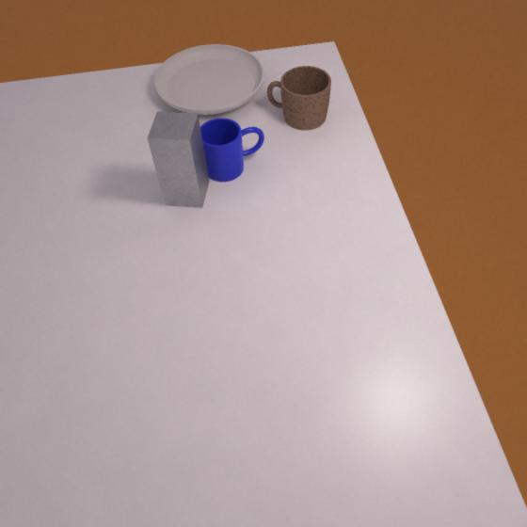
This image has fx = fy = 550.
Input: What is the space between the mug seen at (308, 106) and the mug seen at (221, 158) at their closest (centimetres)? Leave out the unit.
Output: 8.5
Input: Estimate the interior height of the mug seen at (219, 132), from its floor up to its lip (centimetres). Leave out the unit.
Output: 7.4
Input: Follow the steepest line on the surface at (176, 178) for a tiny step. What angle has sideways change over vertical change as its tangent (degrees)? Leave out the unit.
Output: 0
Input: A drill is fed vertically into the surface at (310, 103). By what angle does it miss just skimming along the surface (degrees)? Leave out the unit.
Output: 1
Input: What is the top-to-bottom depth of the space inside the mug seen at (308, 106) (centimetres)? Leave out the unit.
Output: 7.0
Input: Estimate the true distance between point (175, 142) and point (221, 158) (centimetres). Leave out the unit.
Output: 11.6
